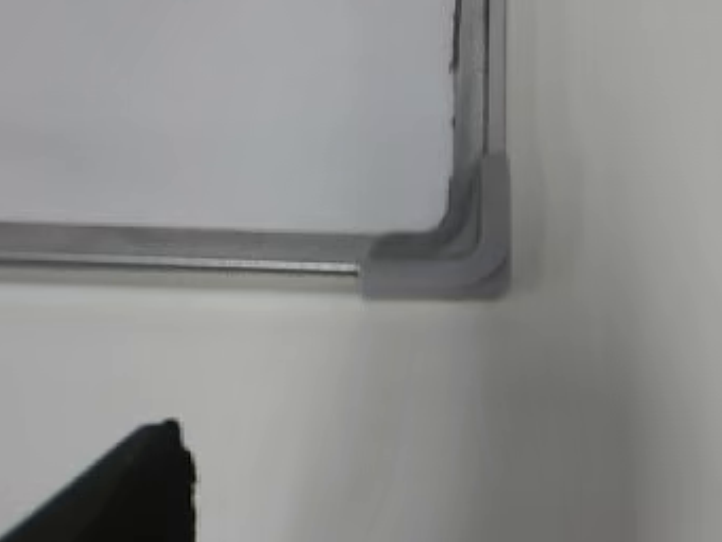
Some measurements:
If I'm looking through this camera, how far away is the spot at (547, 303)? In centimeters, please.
33
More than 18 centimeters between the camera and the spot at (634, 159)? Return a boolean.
True
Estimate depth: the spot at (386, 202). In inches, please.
13
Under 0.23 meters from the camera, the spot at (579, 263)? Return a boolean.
False
